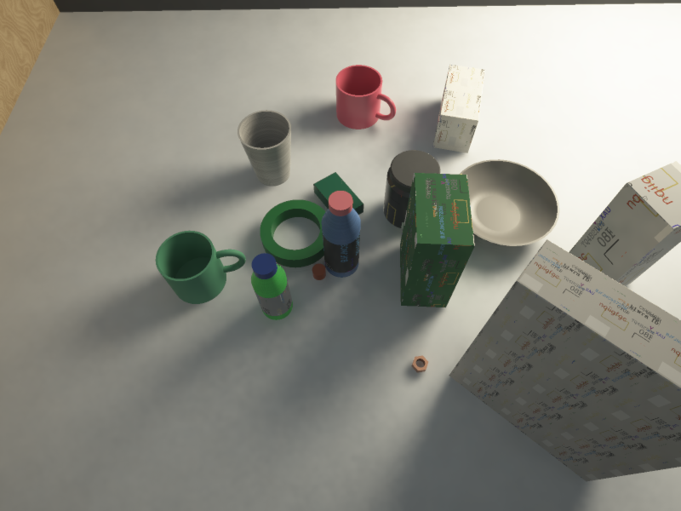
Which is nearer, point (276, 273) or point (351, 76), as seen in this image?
point (276, 273)

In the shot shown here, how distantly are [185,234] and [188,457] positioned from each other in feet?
0.965

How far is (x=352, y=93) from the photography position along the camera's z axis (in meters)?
0.873

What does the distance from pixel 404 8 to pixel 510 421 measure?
2.885 feet

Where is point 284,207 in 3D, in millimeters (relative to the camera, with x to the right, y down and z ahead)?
(-89, -76, 734)

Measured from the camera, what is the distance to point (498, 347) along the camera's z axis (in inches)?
18.65

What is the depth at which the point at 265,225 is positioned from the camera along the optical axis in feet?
2.354

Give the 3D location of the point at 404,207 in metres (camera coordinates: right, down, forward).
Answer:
(0.095, -0.071, 0.684)

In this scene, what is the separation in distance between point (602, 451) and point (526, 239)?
1.052 ft

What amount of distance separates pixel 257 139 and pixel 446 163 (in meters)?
0.326

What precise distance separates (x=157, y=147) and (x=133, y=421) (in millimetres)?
474

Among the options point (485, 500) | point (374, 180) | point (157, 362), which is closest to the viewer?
point (485, 500)

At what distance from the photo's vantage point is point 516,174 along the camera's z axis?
2.492 ft

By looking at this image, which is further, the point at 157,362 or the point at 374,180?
the point at 374,180

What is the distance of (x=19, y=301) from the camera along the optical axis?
2.247ft

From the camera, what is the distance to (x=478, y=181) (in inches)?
30.15

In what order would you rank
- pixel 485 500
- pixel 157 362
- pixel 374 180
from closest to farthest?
pixel 485 500, pixel 157 362, pixel 374 180

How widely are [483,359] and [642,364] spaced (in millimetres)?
191

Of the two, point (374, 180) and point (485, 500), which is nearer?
point (485, 500)

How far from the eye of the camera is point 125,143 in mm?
838

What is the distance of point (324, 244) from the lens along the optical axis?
2.095 ft

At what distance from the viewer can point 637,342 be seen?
349 mm

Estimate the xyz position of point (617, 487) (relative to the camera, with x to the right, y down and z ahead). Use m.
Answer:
(0.332, 0.278, 0.554)
